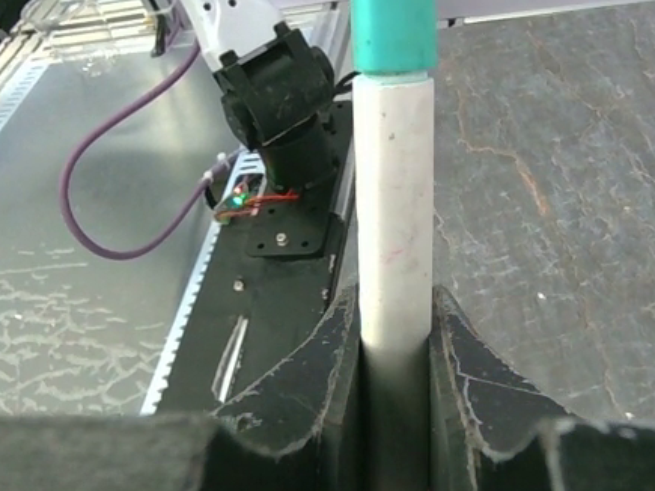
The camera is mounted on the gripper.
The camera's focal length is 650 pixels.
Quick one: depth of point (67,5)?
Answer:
Maybe 103.4 cm.
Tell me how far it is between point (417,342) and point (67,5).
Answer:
The distance is about 108.2 cm.
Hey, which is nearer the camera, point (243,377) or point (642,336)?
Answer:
The closer one is point (642,336).
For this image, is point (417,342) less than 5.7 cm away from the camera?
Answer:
no
